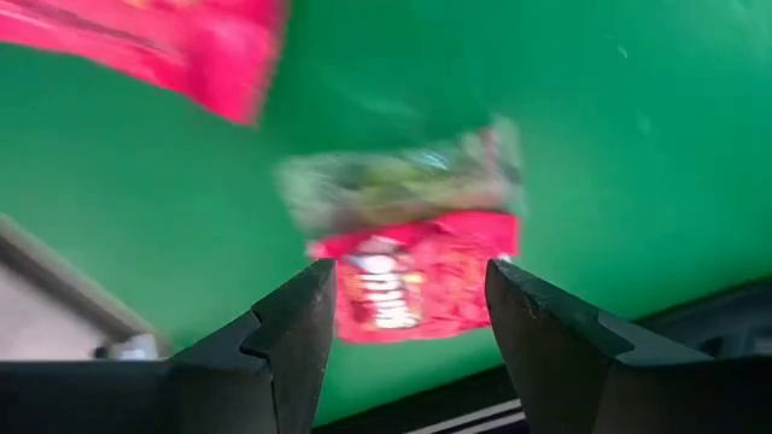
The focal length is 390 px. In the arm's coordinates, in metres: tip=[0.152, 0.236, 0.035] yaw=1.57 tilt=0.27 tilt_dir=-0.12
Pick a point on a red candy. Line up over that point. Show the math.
Red candy: at (404, 283)
Going straight down, the gripper lands at: (418, 205)
Error right in the picture ≈ -0.004 m
Error up in the picture ≈ -0.032 m
Picture right, in the arm's axes = (cos(yaw), sin(yaw)) = (cos(1.57), sin(1.57)) = (0.001, 1.000)
Picture up, in the arm's axes = (-sin(yaw), cos(yaw)) = (-1.000, 0.001)
Move = error right * picture right + error up * picture up = -0.004 * (0.001, 1.000) + (-0.032) * (-1.000, 0.001) = (0.032, -0.004) m
Goal = tip + move = (0.152, 0.236) + (0.032, -0.004) = (0.184, 0.232) m
Distance to move = sqrt(0.032^2 + (-0.004)^2) = 0.032 m
Lined up before the move (within 0.02 m)? 0.032 >= 0.02, so no
